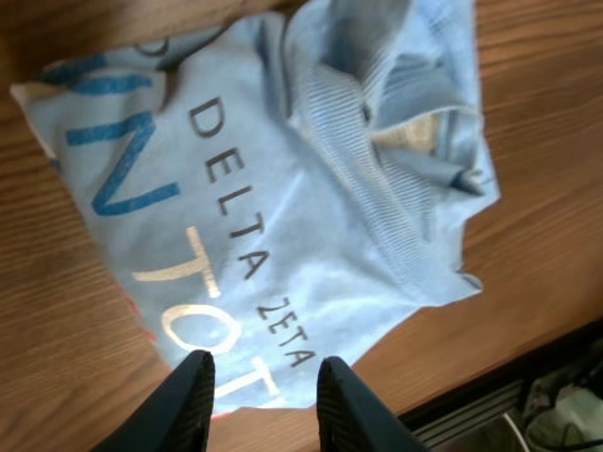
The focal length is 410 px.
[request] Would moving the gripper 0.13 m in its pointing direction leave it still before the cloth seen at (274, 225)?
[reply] no
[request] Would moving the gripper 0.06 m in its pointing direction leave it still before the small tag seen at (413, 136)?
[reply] yes
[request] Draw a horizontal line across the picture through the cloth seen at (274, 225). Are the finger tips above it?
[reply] no
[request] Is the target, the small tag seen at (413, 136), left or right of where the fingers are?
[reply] right
